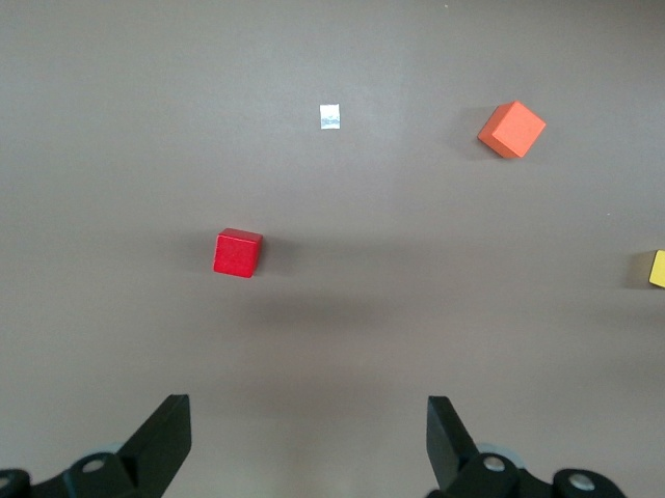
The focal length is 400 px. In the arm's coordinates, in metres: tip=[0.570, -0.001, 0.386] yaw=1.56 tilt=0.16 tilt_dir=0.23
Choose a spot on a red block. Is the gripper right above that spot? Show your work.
Red block: at (239, 248)
Spot straight below the gripper: (316, 230)
Gap right in the image: about -0.096 m
Gap up in the image: about -0.011 m
Image right, in the arm's axes = (cos(yaw), sin(yaw)) = (cos(1.56), sin(1.56)) = (0.011, 1.000)
Image up, in the arm's axes = (-sin(yaw), cos(yaw)) = (-1.000, 0.011)
Move = gap right * image right + gap up * image up = -0.096 * (0.011, 1.000) + (-0.011) * (-1.000, 0.011) = (0.010, -0.096) m
Goal = tip + move = (0.570, -0.001) + (0.010, -0.096) = (0.580, -0.097) m
Length of the move = sqrt(0.010^2 + (-0.096)^2) = 0.097 m
Lined up (within 0.02 m)? 0.097 >= 0.02, so no
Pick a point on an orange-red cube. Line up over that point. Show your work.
Orange-red cube: at (513, 127)
Spot straight below the gripper: (316, 230)
Gap right in the image: about 0.242 m
Gap up in the image: about 0.128 m
Image right, in the arm's axes = (cos(yaw), sin(yaw)) = (cos(1.56), sin(1.56)) = (0.011, 1.000)
Image up, in the arm's axes = (-sin(yaw), cos(yaw)) = (-1.000, 0.011)
Move = gap right * image right + gap up * image up = 0.242 * (0.011, 1.000) + 0.128 * (-1.000, 0.011) = (-0.125, 0.243) m
Goal = tip + move = (0.570, -0.001) + (-0.125, 0.243) = (0.445, 0.242) m
Length of the move = sqrt((-0.125)^2 + 0.243^2) = 0.273 m
Lined up before moving (within 0.02 m)? 0.273 >= 0.02, so no
